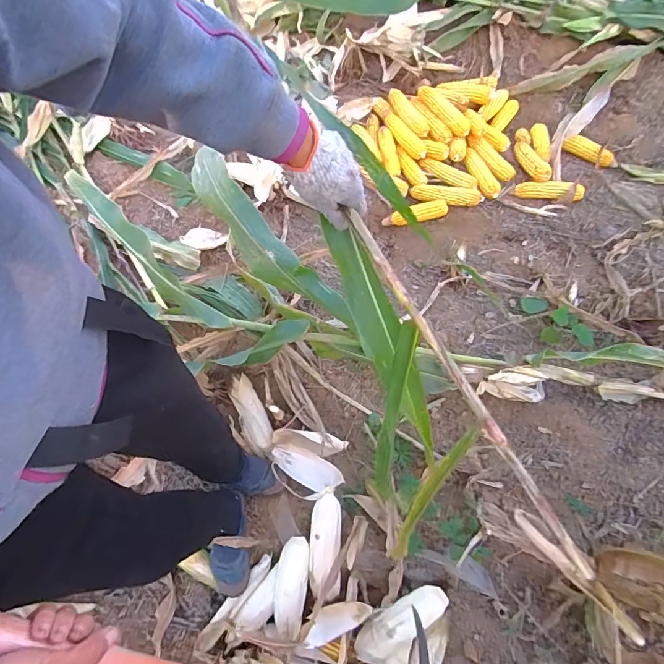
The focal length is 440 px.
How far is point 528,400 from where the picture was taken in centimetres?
110.9

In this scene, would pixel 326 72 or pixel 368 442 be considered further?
pixel 326 72

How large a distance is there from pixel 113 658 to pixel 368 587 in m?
0.730

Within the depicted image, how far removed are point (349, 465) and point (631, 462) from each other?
68.1 cm

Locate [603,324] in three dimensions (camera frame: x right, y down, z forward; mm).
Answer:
(695, -18, 1137)

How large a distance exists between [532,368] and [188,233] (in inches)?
41.99

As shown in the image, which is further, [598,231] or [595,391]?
[598,231]

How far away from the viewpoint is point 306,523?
1.026 meters

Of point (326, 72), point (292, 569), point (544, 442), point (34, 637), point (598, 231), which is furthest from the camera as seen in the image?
point (326, 72)

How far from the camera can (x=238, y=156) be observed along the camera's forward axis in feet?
4.966

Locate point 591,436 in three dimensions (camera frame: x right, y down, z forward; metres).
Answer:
(0.636, 0.257, 1.088)

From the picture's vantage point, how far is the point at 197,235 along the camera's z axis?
1.410 m

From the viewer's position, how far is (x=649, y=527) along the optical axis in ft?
3.337

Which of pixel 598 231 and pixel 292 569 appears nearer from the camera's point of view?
pixel 292 569

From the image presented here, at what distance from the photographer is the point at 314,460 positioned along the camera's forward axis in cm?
110.5

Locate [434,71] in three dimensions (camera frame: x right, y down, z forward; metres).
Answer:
(0.387, -0.981, 1.669)

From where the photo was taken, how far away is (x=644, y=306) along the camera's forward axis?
49.41 inches

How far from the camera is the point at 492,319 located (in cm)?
124.4

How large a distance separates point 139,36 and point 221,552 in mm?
1025

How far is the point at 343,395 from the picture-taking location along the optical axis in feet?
3.920

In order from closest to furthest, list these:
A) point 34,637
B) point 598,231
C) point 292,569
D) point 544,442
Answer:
point 34,637 → point 292,569 → point 544,442 → point 598,231

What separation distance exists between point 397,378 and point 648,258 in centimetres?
115.5

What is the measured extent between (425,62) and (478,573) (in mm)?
1688
